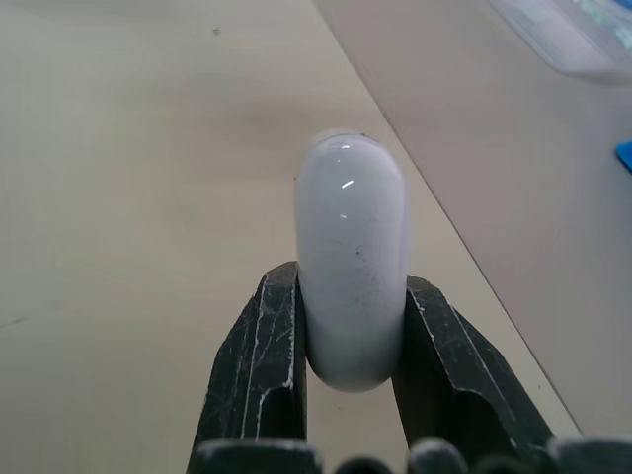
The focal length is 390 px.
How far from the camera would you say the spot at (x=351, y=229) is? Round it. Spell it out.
Seven centimetres.
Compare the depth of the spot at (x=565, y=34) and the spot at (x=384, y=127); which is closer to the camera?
The spot at (x=384, y=127).
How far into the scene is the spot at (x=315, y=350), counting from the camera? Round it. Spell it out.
Seven centimetres.
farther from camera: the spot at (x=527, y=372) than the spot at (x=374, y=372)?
Yes.
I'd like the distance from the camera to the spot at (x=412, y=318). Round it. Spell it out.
Seven centimetres.
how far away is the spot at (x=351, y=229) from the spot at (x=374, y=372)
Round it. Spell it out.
Three centimetres.
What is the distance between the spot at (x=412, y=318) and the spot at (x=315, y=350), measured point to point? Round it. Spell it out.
Two centimetres.
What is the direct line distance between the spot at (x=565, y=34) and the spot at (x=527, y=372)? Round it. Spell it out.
Thirty-three centimetres.
